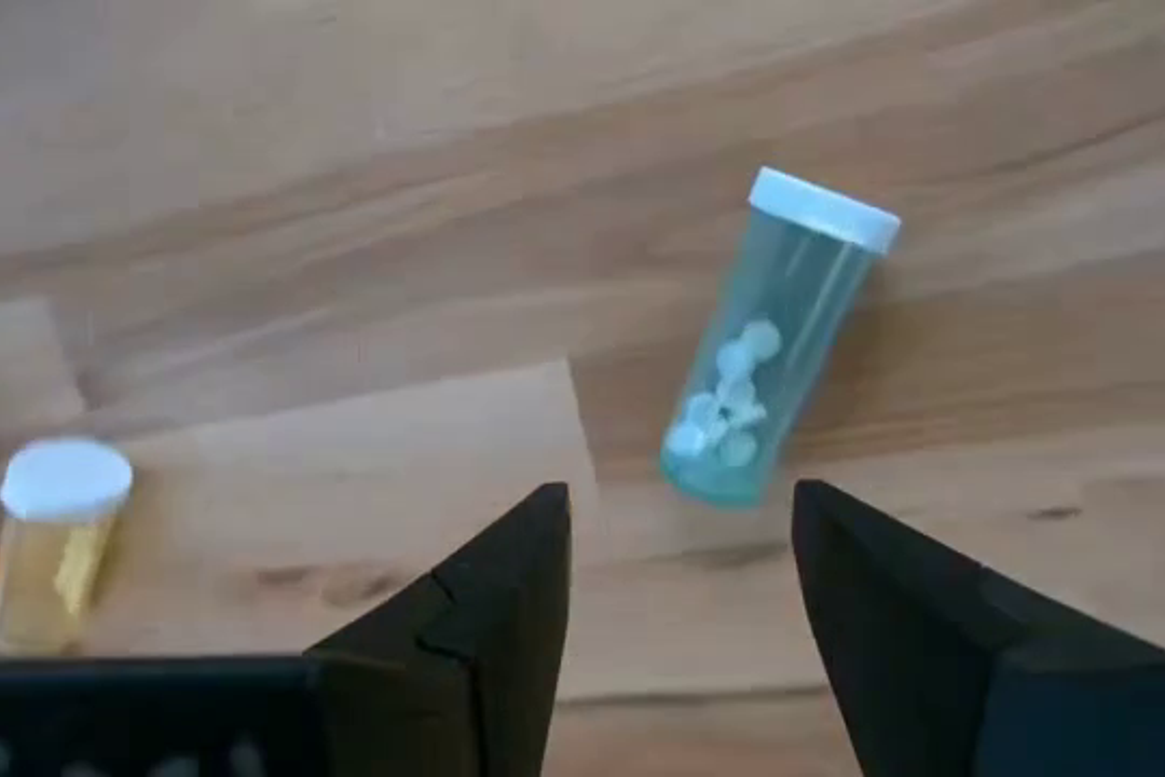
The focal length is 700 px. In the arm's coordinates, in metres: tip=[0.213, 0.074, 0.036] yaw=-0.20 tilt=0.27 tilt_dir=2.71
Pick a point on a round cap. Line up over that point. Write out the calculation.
Round cap: at (788, 197)
Where the gripper would land: (728, 426)
Offset right in the picture ~ 0.009 m
Offset up in the picture ~ 0.046 m
Picture right, in the arm's axes = (cos(yaw), sin(yaw)) = (cos(-0.20), sin(-0.20)) = (0.980, -0.199)
Picture up, in the arm's axes = (-sin(yaw), cos(yaw)) = (0.199, 0.980)
Move = offset right * picture right + offset up * picture up = 0.009 * (0.980, -0.199) + 0.046 * (0.199, 0.980) = (0.018, 0.043) m
Goal = tip + move = (0.213, 0.074) + (0.018, 0.043) = (0.231, 0.117) m
Distance to move = sqrt(0.018**2 + 0.043**2) = 0.047 m
Already lined up (within 0.02 m)? 0.047 >= 0.02, so no
